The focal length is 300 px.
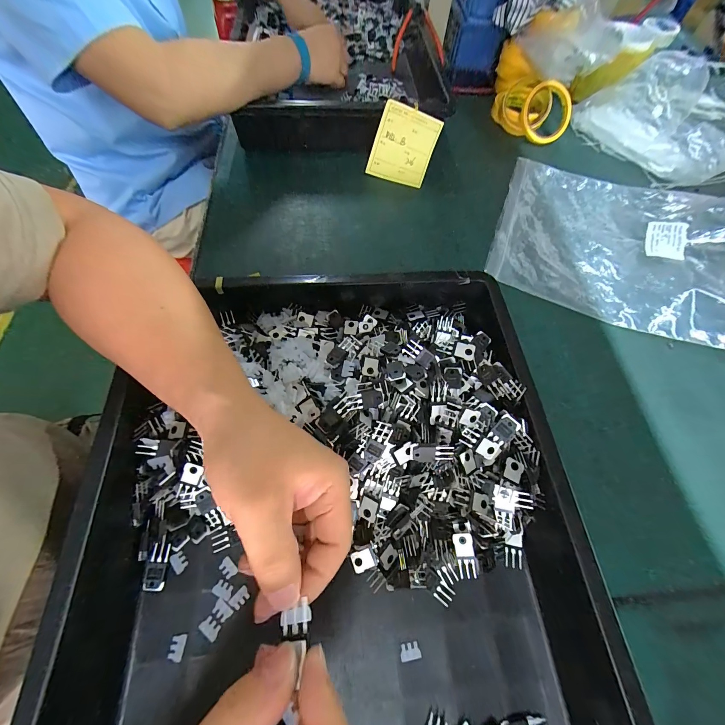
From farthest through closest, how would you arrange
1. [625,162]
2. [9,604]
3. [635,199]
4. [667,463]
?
[625,162], [635,199], [667,463], [9,604]

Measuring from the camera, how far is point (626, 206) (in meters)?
0.517

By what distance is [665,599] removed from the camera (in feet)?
0.885

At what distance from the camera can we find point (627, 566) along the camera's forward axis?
0.281 metres

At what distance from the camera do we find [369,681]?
0.236 meters

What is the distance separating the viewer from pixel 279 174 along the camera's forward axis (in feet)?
1.831

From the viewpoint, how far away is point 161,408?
0.280 meters

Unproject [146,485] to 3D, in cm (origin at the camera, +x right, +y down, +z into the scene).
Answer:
(-18.5, 10.5, 26.0)

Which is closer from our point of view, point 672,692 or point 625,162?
point 672,692

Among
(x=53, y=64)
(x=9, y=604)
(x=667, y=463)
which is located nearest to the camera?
(x=9, y=604)

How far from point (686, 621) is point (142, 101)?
2.636 ft

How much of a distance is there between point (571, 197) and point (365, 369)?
506 mm

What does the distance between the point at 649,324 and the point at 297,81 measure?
2.193ft

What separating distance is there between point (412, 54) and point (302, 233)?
705 mm

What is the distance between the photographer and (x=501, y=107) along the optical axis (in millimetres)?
615

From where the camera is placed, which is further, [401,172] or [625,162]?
[625,162]

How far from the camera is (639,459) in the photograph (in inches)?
12.89

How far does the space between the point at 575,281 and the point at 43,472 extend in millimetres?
630

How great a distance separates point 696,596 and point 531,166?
24.38 inches

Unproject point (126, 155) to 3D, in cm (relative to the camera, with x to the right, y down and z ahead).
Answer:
(-42.5, -37.3, 54.8)

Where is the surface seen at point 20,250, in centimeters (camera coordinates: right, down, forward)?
(-23.2, -7.6, 20.7)

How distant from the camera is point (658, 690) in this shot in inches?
9.52

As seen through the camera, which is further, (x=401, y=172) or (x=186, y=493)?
(x=401, y=172)
